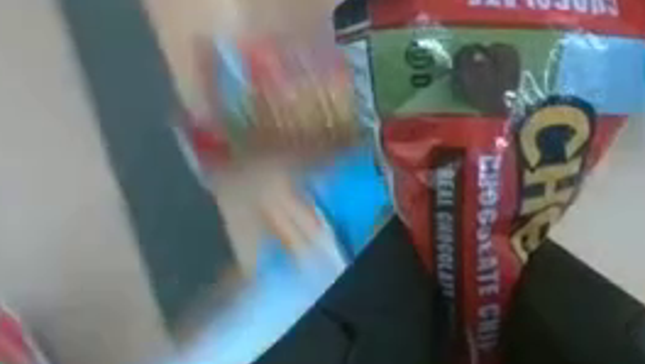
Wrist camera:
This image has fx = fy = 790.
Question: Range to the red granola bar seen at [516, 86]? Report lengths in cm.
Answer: Approximately 8.2 cm.

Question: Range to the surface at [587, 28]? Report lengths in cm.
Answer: Approximately 8.2 cm.

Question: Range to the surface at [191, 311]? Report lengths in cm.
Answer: Approximately 22.3 cm.

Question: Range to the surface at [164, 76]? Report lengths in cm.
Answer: Approximately 23.3 cm.

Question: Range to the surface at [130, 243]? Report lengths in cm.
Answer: Approximately 22.8 cm.

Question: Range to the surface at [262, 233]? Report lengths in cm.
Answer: Approximately 22.3 cm.

